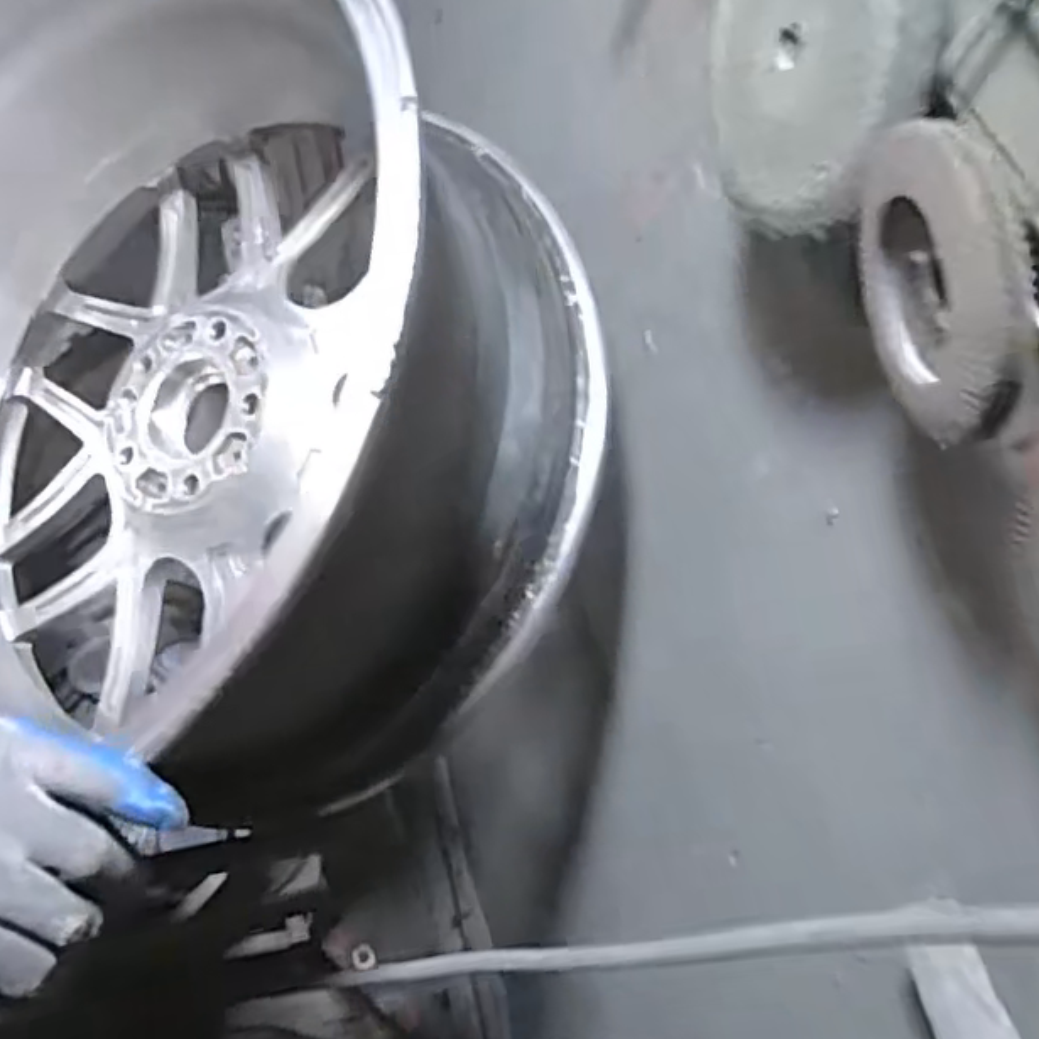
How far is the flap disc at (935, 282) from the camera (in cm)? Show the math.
Endpoints: (923, 118), (969, 442)
Physical size ≈ 9.8 cm
Size in pixels = √((969 − 923)² + (442 − 118)²) = 327 px
Focal length ≈ 940 px
Distance = focal length × physical size ÷ size in pixels = 940 × 9.8 ÷ 327 = 28.2 cm
